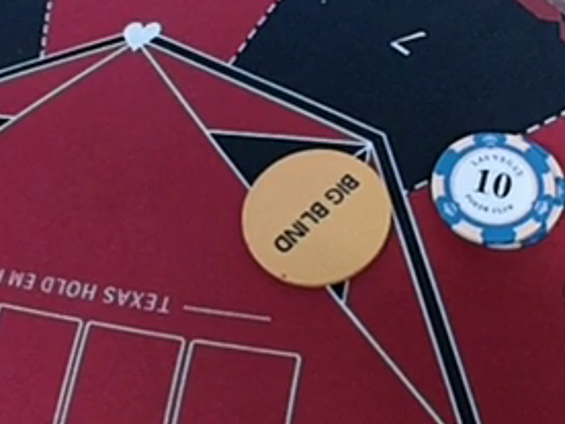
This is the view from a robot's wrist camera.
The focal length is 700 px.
**Does the gap between the lens and the surface at (x=201, y=267) exceed 29 cm? (Y/N)**
N.

**Please tell me the depth of the surface at (x=451, y=287) as seen from the camera. Reply in plain English.**
From the look of it, the surface at (x=451, y=287) is 21.0 cm from the camera.

**What distance is the surface at (x=72, y=418) from the camera at? Reply in plain English.**
The surface at (x=72, y=418) appears at a camera distance of 20.9 cm.

**For the surface at (x=35, y=377) and the surface at (x=52, y=115), whose distance to the camera is larger? Reply in plain English.**
As for the surface at (x=35, y=377) and the surface at (x=52, y=115), the farther away is the surface at (x=52, y=115).

